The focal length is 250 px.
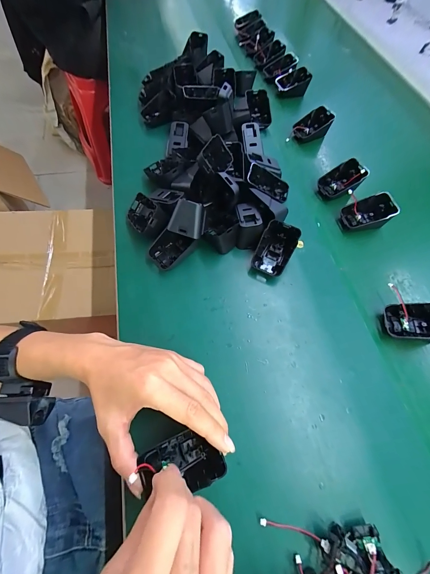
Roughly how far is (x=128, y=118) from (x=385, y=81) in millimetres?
695

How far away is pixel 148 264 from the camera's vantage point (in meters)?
0.334

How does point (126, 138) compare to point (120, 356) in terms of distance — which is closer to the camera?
point (120, 356)

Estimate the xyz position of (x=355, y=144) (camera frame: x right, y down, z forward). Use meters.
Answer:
(0.460, -0.466, 0.824)

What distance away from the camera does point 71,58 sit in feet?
3.032

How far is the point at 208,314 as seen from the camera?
1.032 ft

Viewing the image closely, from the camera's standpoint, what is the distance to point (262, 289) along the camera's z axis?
33.2cm

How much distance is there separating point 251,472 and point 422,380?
222 mm

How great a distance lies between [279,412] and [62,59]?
141.2 centimetres

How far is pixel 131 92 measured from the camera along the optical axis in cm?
52.6

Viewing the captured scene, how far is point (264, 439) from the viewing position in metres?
0.257

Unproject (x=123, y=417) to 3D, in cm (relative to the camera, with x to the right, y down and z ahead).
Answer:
(-7.8, 11.1, 21.6)

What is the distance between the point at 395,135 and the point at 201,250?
2.457ft

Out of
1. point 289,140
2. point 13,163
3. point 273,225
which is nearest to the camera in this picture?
point 273,225

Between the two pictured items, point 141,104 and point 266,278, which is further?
point 141,104

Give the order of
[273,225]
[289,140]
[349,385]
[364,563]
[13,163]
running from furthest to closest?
[13,163], [289,140], [273,225], [349,385], [364,563]

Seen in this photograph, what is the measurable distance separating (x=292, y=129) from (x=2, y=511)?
26.40 inches

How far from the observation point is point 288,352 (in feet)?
0.970

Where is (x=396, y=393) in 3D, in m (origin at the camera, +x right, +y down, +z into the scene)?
(0.203, 0.119, 0.285)

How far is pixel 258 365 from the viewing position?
0.288 m

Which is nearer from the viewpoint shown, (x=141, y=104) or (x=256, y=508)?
(x=256, y=508)

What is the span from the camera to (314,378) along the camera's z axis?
0.282 m

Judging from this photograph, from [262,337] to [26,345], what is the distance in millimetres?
255
